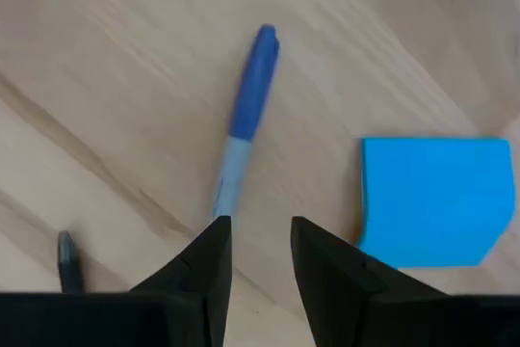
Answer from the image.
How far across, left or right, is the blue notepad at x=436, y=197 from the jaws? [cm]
right: 9.8 centimeters
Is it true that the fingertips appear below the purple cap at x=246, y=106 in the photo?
yes
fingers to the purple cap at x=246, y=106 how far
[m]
0.061 meters
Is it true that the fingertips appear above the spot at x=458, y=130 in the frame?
no
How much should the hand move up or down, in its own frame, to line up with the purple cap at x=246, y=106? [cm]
up: 3.5 centimeters
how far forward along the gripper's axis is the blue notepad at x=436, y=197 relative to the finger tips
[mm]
51 millimeters
